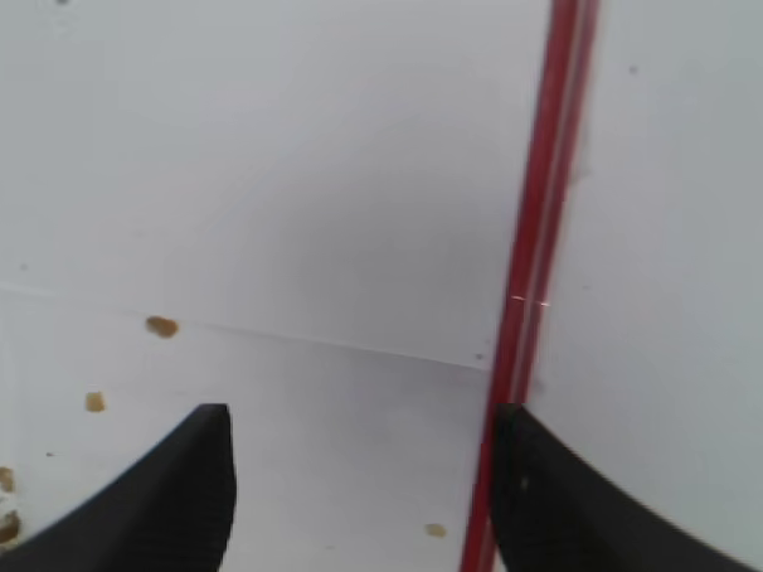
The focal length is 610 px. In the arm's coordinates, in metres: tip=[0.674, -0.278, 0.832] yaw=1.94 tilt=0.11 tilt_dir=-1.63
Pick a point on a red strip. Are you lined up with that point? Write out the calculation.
Red strip: pixel (570, 34)
Going straight down, the gripper lands at: (382, 335)
Offset right in the picture ≈ 0.042 m
Offset up in the picture ≈ 0.078 m
Picture right, in the arm's axes = (cos(yaw), sin(yaw)) = (cos(1.94), sin(1.94)) = (-0.361, 0.933)
Picture up, in the arm's axes = (-sin(yaw), cos(yaw)) = (-0.933, -0.361)
Move = offset right * picture right + offset up * picture up = 0.042 * (-0.361, 0.933) + 0.078 * (-0.933, -0.361) = (-0.088, 0.011) m
Goal = tip + move = (0.674, -0.278) + (-0.088, 0.011) = (0.586, -0.267) m
Distance to move = sqrt((-0.088)^2 + 0.011^2) = 0.089 m
Lined up (within 0.02 m)? 0.089 >= 0.02, so no
